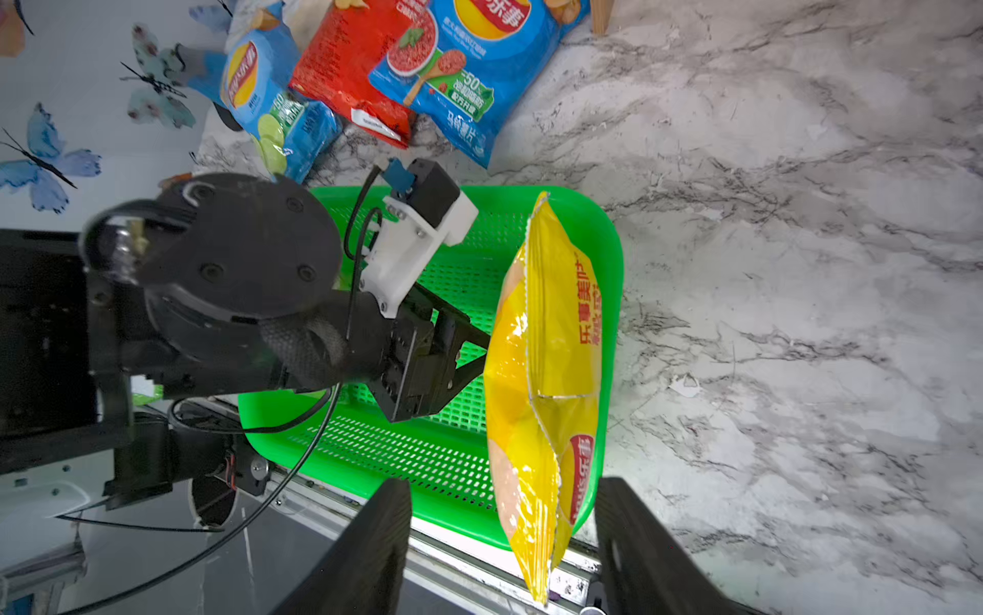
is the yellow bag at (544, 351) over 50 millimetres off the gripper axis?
No.
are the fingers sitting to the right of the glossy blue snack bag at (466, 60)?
Yes.
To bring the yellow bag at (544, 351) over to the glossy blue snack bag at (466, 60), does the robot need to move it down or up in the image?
Up.
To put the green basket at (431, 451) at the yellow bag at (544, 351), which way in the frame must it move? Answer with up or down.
Up.
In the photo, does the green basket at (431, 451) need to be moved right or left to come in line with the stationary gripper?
Right.
